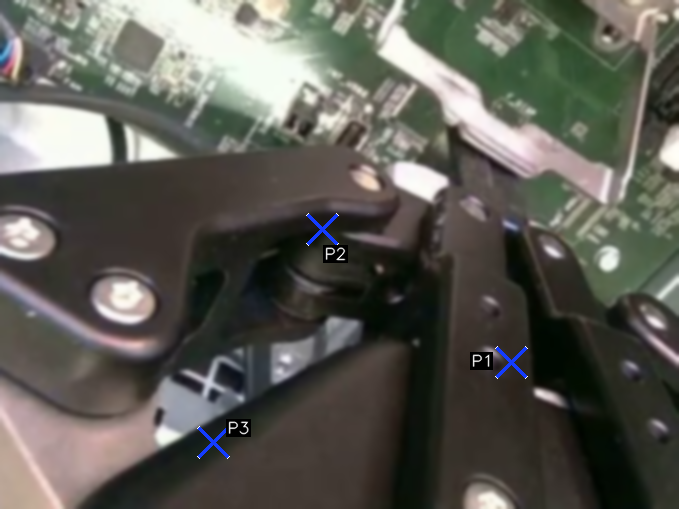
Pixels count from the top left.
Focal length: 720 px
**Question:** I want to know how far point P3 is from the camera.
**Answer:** about 68 millimetres

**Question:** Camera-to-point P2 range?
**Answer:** about 112 millimetres

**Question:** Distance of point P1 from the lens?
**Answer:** about 84 millimetres

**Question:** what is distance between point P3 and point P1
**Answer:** about 35 millimetres

